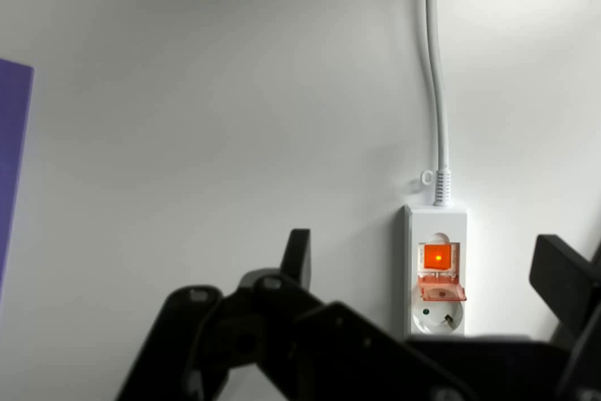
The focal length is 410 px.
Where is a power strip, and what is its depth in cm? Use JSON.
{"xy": [435, 224], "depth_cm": 34.2}
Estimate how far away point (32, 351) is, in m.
0.403
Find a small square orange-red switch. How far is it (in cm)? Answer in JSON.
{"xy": [437, 252], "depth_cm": 34.8}
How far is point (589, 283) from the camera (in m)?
0.126
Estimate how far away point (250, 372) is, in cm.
39.4
